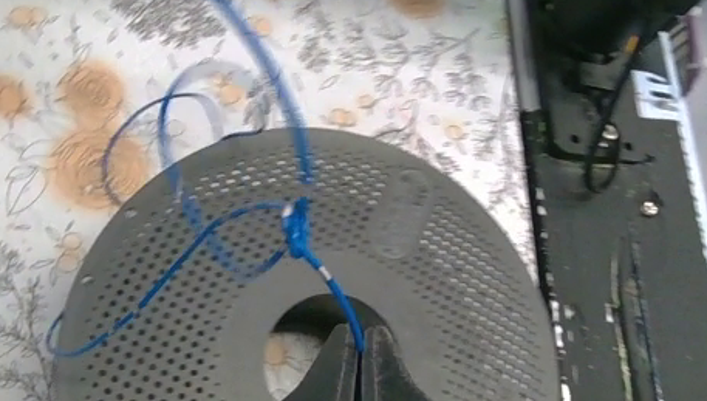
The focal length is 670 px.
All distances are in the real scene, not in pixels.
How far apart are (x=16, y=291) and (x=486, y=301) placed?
0.205m

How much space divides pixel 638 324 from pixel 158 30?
0.316 meters

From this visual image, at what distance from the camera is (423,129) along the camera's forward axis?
0.388 metres

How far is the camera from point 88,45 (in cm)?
34.5

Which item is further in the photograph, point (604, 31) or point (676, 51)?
point (676, 51)

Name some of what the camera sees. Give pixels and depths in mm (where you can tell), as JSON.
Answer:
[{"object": "black spool", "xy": [463, 281], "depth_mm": 283}, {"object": "hair-fine blue cables", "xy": [297, 228]}]

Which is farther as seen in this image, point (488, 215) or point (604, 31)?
point (604, 31)

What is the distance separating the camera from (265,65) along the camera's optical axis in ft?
1.219

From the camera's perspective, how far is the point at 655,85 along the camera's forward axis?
1.501 ft

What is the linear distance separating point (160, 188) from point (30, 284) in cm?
8.7

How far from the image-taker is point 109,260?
242 millimetres

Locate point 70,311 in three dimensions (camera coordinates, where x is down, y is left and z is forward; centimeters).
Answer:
(3.9, 9.9, 23.2)

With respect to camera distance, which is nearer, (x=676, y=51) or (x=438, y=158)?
(x=438, y=158)

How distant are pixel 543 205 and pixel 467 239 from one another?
0.392ft

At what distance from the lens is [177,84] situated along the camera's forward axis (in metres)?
0.352

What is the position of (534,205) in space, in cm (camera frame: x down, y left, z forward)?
(0.3, -10.8, 39.5)

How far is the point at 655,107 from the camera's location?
0.448 meters

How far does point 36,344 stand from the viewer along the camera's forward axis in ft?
0.936
